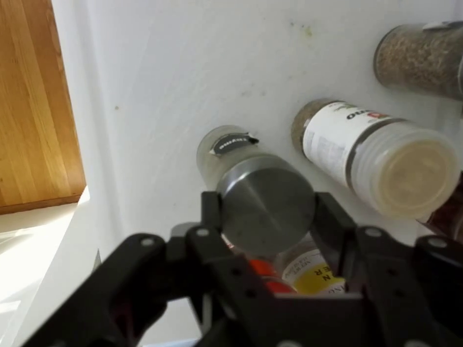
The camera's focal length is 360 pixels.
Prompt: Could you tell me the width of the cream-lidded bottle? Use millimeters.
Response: Around 44 millimetres

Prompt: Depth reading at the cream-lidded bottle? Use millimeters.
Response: Around 163 millimetres

